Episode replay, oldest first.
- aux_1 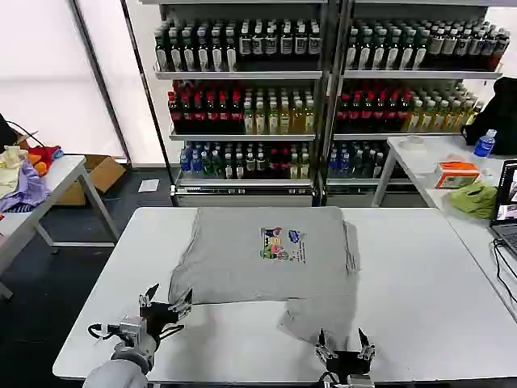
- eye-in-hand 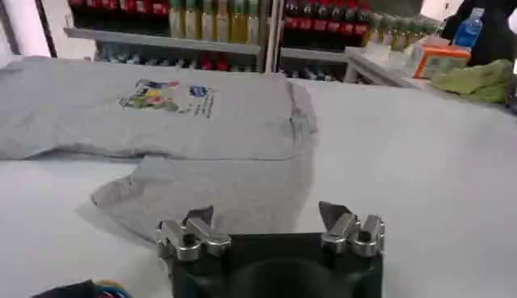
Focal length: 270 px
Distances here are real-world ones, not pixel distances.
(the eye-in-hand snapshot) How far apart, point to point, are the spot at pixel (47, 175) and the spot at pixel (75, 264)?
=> They're about 0.130 m apart.
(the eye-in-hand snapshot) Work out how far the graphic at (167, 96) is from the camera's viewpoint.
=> 0.473 m from the camera.
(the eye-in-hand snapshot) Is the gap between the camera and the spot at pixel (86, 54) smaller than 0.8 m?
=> nope
